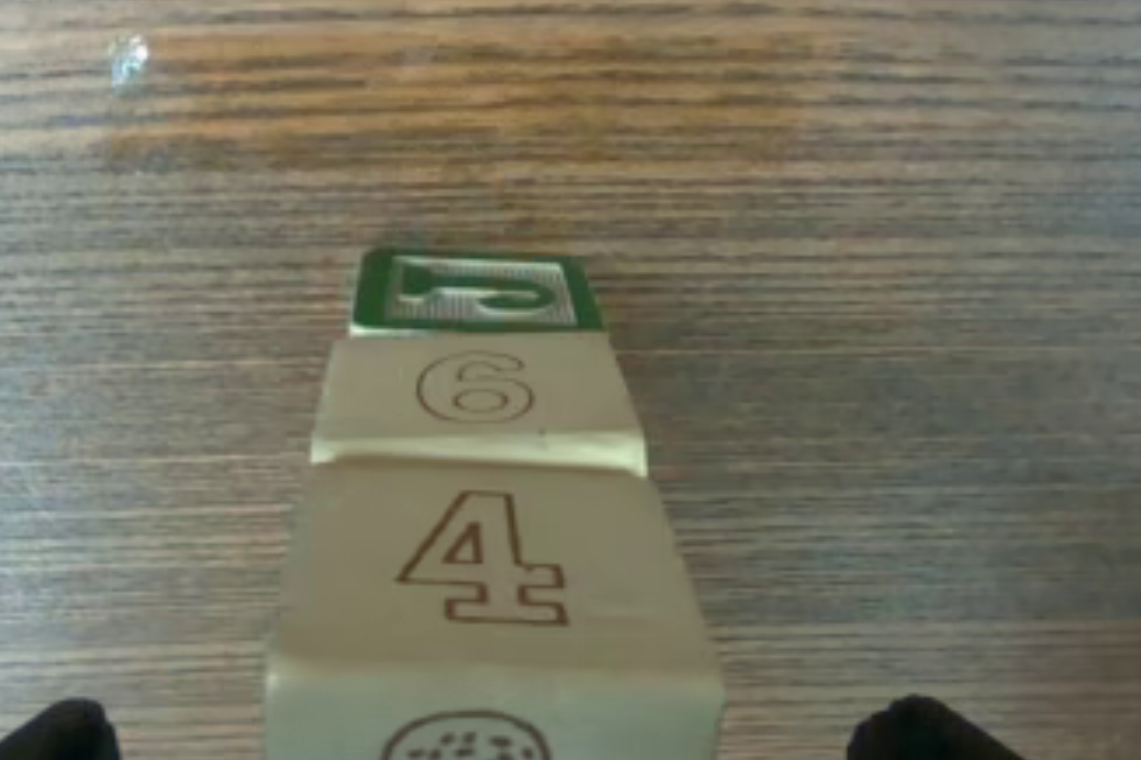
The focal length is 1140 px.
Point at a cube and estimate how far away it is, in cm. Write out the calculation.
Position in the image: (491, 684)
Endpoints: (264, 723), (715, 723)
Apparent size = 715 - 264 = 451 px
True size ≈ 2.9 cm
Depth = focal length * true size / apparent size = 1140 * 2.9 / 451 = 7.3 cm
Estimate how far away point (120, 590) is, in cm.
17.4
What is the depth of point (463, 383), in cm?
11.4
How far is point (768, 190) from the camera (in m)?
0.15
